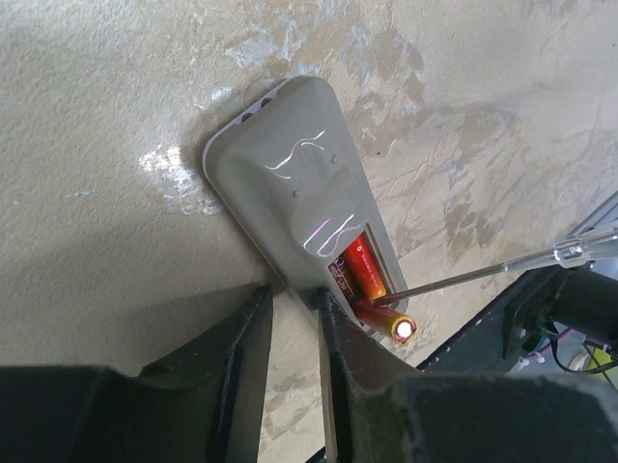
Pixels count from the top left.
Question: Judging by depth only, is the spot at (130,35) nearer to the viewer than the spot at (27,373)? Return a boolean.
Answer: False

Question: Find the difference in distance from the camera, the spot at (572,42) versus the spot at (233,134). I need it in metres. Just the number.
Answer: 0.140

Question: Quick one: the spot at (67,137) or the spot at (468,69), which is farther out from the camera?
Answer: spot at (468,69)

